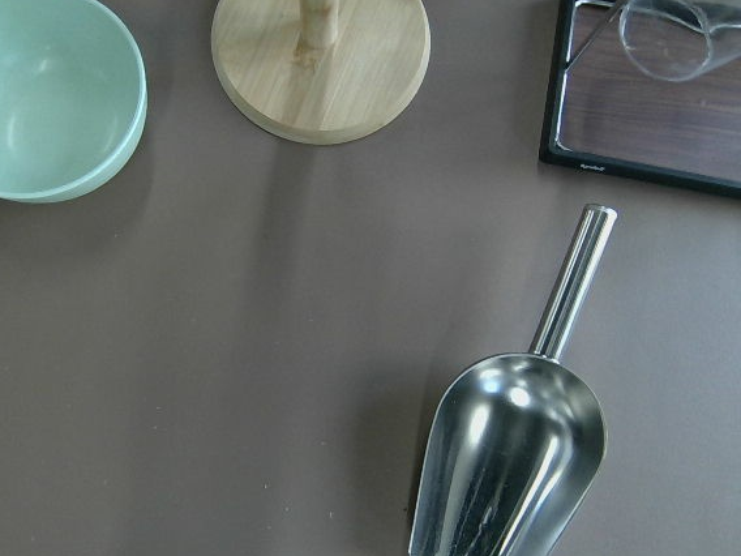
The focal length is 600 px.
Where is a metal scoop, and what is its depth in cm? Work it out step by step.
Pixel: (515, 443)
Edges: (469, 368), (604, 432)
Apparent span = sqrt((604 - 469)**2 + (432 - 368)**2) = 149 px
True span ~ 8.3 cm
Depth = focal length * true span / apparent span = 600 * 8.3 / 149 = 33.4 cm
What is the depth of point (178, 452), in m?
0.38
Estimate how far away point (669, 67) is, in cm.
41.9
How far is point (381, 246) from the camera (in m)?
0.40
